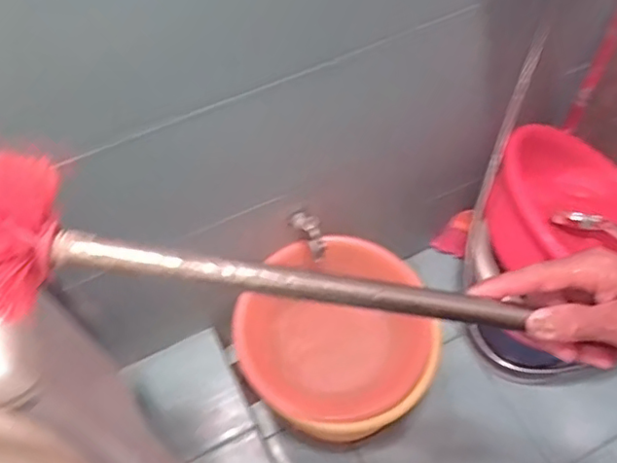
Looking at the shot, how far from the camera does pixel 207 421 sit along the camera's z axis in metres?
1.159

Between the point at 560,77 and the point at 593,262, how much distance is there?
80.5 centimetres

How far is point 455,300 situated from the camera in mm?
376

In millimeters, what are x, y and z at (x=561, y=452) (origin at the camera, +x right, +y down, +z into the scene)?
(514, 450, 1217)

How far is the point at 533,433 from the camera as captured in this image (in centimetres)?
123.1

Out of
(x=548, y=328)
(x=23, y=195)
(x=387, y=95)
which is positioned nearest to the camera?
(x=23, y=195)

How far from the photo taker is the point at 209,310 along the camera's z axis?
1.240 metres

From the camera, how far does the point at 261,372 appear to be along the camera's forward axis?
99.1 centimetres

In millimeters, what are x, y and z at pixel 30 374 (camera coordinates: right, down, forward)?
(-221, 114, 476)

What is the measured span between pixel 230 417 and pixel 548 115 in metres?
0.841

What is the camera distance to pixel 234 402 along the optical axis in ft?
3.858

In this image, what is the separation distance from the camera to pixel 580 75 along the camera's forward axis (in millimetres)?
1059

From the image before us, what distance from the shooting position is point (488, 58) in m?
1.031

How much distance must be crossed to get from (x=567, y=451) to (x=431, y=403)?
285 mm

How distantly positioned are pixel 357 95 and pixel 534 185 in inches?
14.49

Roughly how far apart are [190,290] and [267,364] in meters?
0.301

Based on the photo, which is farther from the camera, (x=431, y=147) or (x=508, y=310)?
(x=431, y=147)

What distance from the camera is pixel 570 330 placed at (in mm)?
364

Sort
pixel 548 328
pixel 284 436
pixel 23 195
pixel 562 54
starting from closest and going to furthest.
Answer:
pixel 23 195 < pixel 548 328 < pixel 562 54 < pixel 284 436

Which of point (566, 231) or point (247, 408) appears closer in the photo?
point (566, 231)

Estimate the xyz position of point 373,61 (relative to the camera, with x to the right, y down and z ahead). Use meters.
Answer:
(0.118, -0.308, 1.087)

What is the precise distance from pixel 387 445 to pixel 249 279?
99.9cm

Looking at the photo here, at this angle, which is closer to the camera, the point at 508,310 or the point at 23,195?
the point at 23,195
